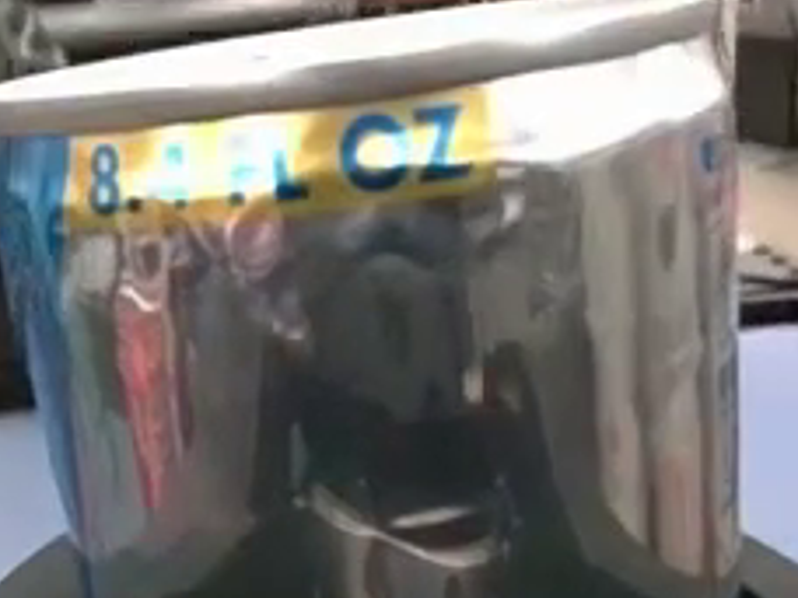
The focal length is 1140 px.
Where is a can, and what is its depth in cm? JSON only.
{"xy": [365, 229], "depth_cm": 6.6}
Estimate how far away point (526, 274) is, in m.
0.068
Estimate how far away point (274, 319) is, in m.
0.068
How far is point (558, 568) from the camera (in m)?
0.072
